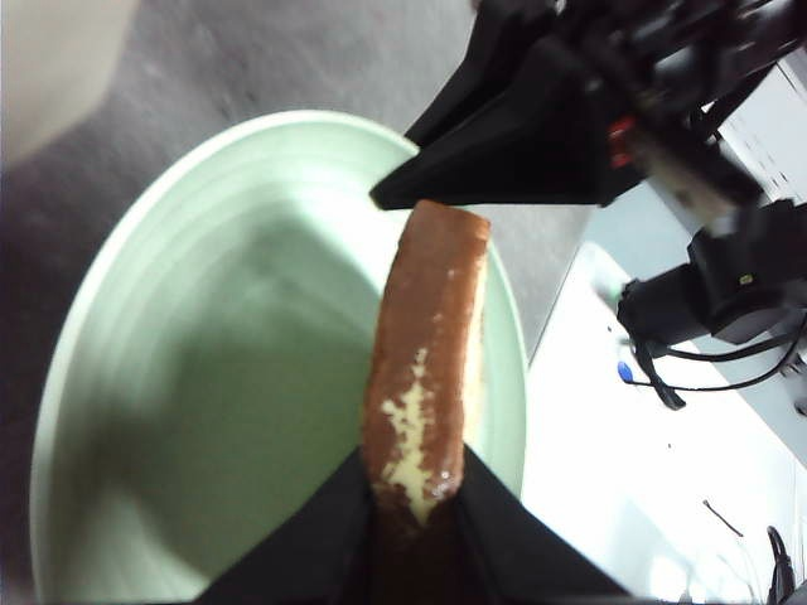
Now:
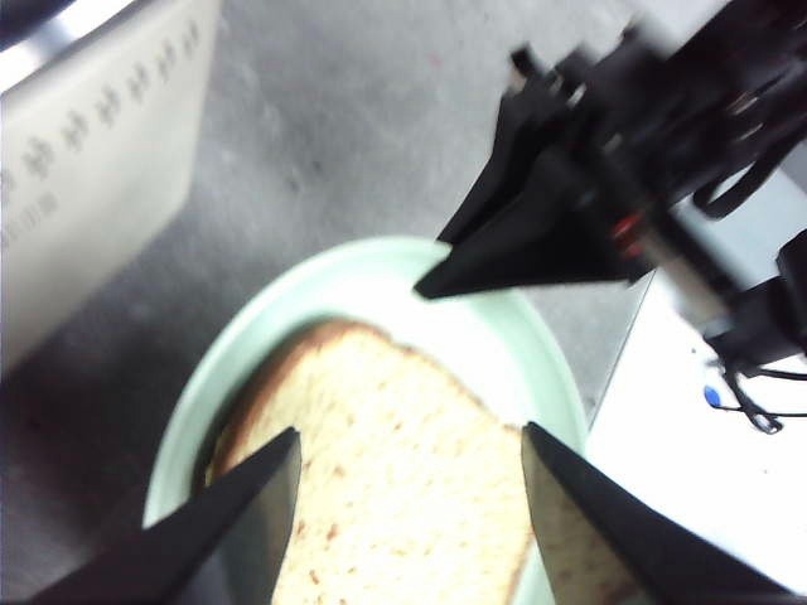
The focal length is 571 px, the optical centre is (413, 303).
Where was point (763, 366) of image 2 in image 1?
[672, 346]
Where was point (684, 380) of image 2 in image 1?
[600, 354]
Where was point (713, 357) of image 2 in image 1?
[625, 336]
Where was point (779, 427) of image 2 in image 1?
[683, 404]
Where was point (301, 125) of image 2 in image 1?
[236, 52]
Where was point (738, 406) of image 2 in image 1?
[648, 381]
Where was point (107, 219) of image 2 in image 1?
[14, 84]
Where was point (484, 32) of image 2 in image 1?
[428, 0]
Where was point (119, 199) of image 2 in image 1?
[31, 59]
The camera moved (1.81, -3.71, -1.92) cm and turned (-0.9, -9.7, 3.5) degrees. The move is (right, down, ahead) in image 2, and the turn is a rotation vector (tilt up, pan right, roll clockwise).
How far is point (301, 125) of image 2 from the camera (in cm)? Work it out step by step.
Match in image 1: (236, 52)
Lens distortion: small
Without the rotation = (236, 52) rotated by (0.9, 9.7, -3.5) degrees = (322, 59)
Shift in y = 59 - 125 = -66 px
Pixels from centre = 59 - 303 = -244 px
Depth = (focal length · move down - pixels from centre · move ahead) / shift = (571 · (-3.71) - (-244) · (-1.92)) / (-66) = (-2118.41 - 468.48) / (-66) = -2586.89 / (-66) = 39.2 cm
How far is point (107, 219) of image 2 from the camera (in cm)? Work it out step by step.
Match in image 1: (14, 84)
Lens distortion: small
Without the rotation = (14, 84) rotated by (0.9, 9.7, -3.5) degrees = (131, 115)
Shift in y = 115 - 219 = -104 px
Pixels from centre = 115 - 303 = -188 px
Depth = (focal length · move down - pixels from centre · move ahead) / shift = (571 · (-3.71) - (-188) · (-1.92)) / (-104) = (-2118.41 - 360.96) / (-104) = -2479.37 / (-104) = 23.8 cm
